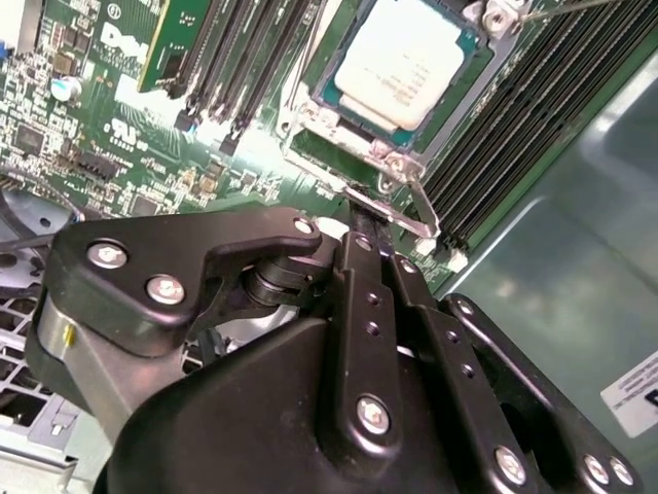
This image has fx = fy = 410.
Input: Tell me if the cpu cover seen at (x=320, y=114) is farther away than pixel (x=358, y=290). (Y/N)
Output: Y
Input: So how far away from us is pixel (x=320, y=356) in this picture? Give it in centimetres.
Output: about 7.9 cm
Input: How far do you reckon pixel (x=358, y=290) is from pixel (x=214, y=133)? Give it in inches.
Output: about 4.4 in
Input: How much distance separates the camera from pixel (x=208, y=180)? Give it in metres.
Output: about 0.202 m
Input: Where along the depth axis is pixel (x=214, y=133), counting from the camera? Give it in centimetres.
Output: about 17.2 cm
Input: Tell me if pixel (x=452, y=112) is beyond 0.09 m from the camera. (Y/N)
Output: Y
